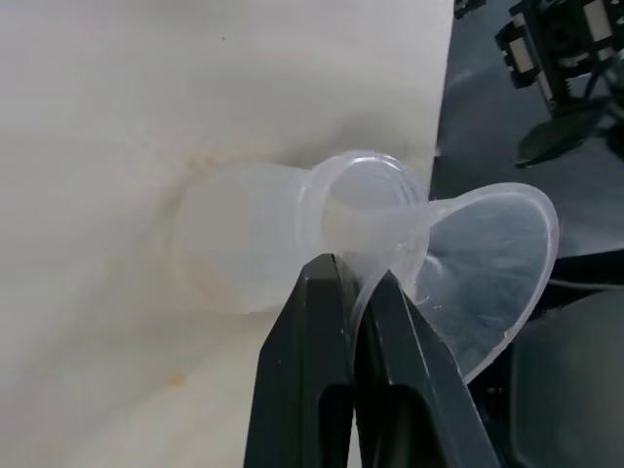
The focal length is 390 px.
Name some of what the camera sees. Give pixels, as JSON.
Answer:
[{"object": "funnel", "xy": [488, 283]}]

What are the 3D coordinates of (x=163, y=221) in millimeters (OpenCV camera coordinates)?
(-82, -8, 211)

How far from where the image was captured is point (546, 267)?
10.9 cm

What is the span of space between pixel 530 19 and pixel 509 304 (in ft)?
0.60

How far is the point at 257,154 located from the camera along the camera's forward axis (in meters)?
0.24

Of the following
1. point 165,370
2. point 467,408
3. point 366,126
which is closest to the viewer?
point 467,408

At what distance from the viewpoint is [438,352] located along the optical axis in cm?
6.3

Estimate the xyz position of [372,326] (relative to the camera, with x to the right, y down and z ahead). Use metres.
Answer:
(0.010, 0.016, 0.066)

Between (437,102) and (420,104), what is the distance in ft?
0.08

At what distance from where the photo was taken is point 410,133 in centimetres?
32.6

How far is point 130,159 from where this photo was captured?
0.21 m

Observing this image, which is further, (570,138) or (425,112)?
(425,112)

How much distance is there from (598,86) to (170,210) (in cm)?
24.1

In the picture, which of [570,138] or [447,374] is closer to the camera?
[447,374]

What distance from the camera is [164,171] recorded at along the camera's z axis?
0.22 metres

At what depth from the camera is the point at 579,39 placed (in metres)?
0.20

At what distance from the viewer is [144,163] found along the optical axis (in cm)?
21.1
